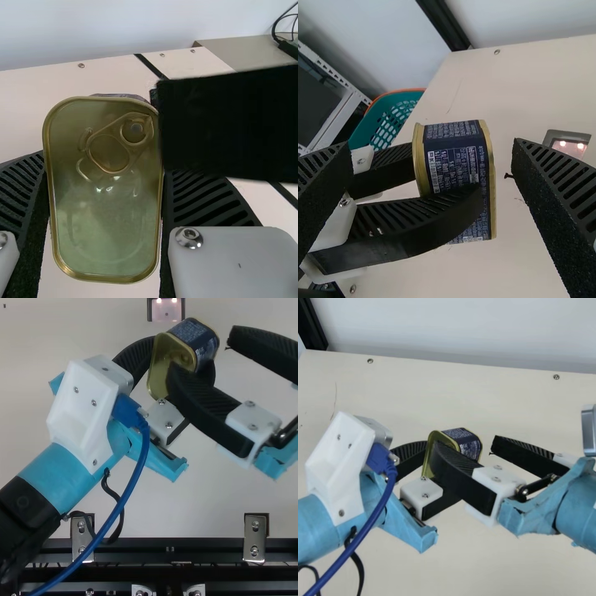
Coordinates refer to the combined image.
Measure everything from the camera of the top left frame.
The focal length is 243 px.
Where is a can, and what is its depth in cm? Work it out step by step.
Location: (106, 242)
Edge pixels: (97, 95), (113, 283)
Size in the image = √((113 - 97)² + (283 - 95)²) = 189 px
True size ≈ 8.8 cm
Depth = focal length × true size / size in the image = 243 × 8.8 / 189 = 11.3 cm
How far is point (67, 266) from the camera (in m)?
0.117
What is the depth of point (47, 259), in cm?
27.1
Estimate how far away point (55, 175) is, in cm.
10.9
